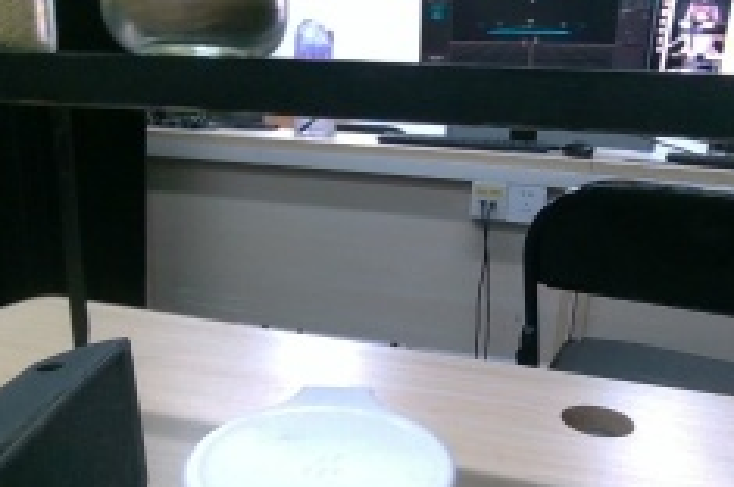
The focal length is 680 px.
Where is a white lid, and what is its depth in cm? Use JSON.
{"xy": [320, 472], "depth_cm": 14.6}
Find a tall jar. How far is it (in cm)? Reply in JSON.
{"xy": [195, 1], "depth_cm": 20.2}
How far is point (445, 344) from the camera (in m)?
1.672
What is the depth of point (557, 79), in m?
0.173
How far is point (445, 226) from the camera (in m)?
1.594
